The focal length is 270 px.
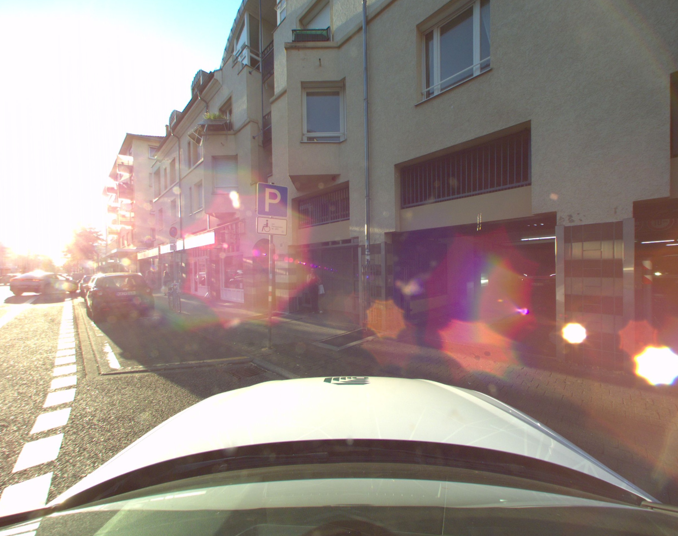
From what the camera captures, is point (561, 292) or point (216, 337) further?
point (216, 337)

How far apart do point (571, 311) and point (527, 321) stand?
129 inches

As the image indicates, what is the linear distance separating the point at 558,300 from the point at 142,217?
37248mm

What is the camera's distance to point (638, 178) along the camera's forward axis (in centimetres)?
357

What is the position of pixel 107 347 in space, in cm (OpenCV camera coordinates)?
(-496, 168, 591)

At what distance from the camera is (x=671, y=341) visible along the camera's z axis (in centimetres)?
488

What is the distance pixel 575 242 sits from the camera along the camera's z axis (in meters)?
4.01

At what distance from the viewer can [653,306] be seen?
26.9ft

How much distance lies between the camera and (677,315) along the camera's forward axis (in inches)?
267

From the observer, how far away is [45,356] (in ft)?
17.4

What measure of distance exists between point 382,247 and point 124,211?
41014mm

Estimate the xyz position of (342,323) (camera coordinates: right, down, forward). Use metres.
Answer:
(0.09, 1.51, 7.54)

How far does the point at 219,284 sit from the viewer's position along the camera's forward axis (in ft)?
46.1

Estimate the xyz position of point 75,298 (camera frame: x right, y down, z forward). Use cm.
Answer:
(-1717, 198, 1805)

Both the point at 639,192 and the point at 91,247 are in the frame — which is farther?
the point at 91,247

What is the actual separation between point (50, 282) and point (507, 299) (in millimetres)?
29634

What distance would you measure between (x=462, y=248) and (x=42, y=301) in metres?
22.7

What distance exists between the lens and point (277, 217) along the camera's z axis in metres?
5.37

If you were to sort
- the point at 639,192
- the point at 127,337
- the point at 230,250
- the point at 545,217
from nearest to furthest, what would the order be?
1. the point at 639,192
2. the point at 545,217
3. the point at 127,337
4. the point at 230,250

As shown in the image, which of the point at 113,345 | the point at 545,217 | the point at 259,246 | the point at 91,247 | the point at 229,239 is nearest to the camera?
the point at 545,217

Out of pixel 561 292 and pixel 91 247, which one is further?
pixel 91 247

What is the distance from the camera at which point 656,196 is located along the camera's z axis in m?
3.45

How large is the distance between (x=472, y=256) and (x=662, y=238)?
11866mm
